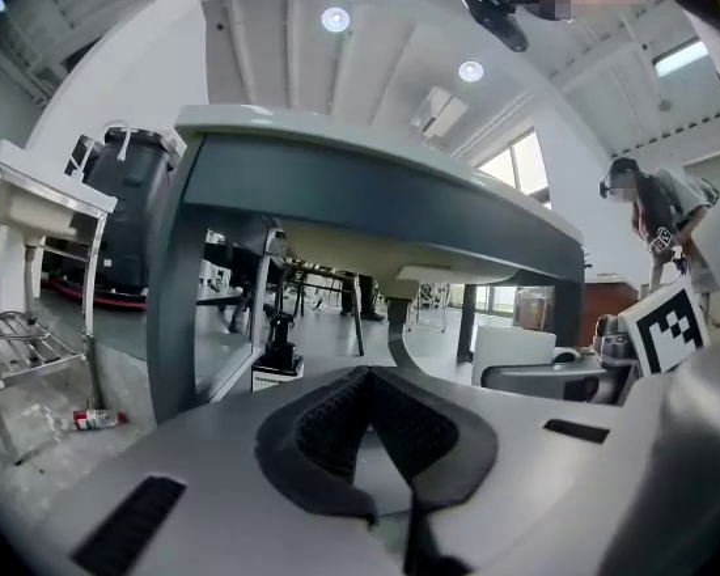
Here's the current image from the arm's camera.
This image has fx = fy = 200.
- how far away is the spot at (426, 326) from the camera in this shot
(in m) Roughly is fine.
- 2.11 m or so.
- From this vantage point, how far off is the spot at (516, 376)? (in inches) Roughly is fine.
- Looks like 5 in.
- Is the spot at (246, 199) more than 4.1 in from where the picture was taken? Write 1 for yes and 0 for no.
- 1
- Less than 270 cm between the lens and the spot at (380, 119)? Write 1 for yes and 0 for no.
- 0
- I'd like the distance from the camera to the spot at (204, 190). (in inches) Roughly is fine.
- Estimated at 6 in.
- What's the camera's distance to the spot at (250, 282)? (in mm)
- I'd say 1219 mm.
